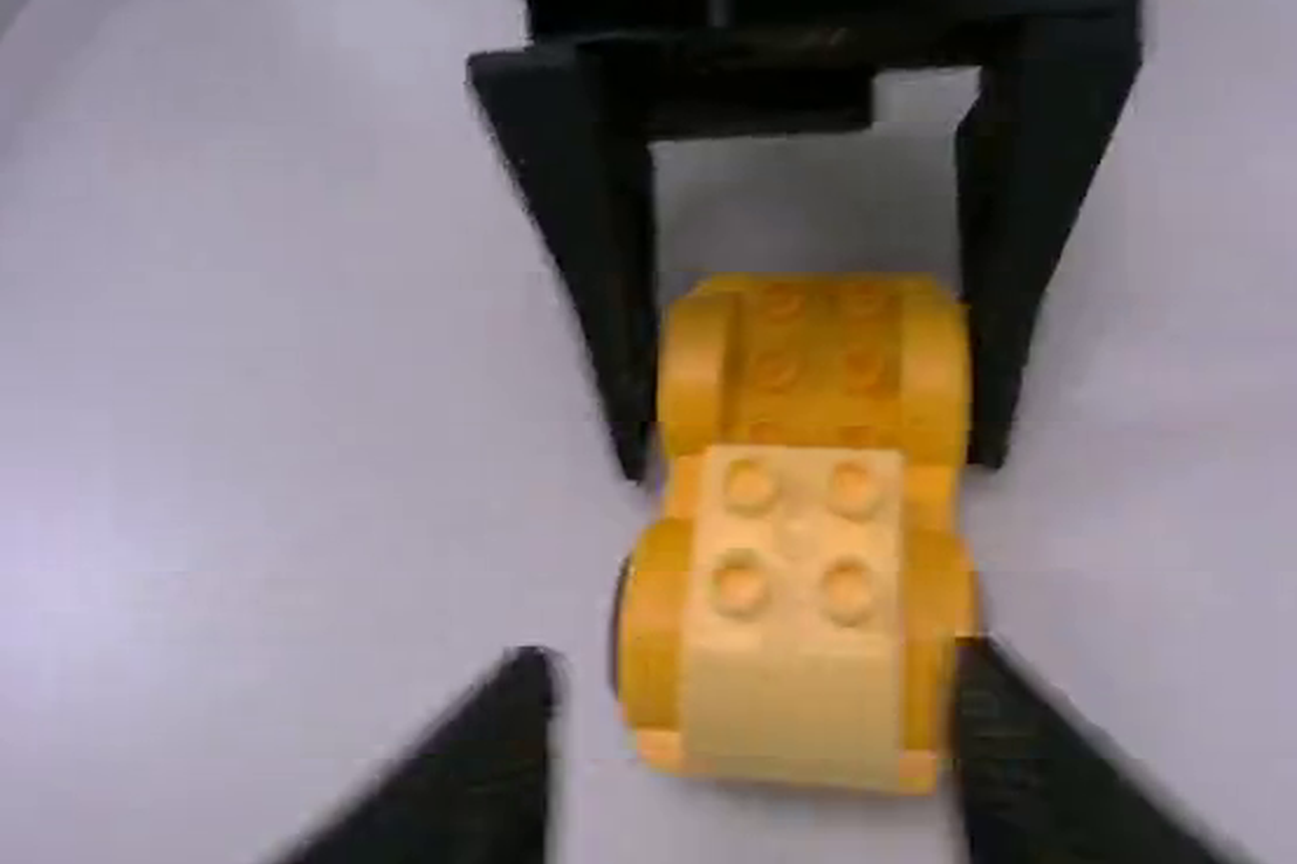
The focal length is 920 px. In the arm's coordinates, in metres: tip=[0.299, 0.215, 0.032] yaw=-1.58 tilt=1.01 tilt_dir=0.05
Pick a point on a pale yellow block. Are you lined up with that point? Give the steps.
Pale yellow block: pixel (792, 640)
Spot straight below the gripper: (785, 753)
Error right in the picture ~ 0.002 m
Error up in the picture ~ 0.014 m
Picture right, in the arm's axes = (cos(yaw), sin(yaw)) = (cos(-1.58), sin(-1.58)) = (-0.009, -1.000)
Picture up, in the arm's axes = (-sin(yaw), cos(yaw)) = (1.000, -0.009)
Move = error right * picture right + error up * picture up = 0.002 * (-0.009, -1.000) + 0.014 * (1.000, -0.009) = (0.014, -0.002) m
Target = tip + move = (0.299, 0.215) + (0.014, -0.002) = (0.313, 0.213) m
Distance to move = sqrt(0.014**2 + (-0.002)**2) = 0.014 m
Lined up (within 0.02 m)? 0.014 < 0.02, so yes
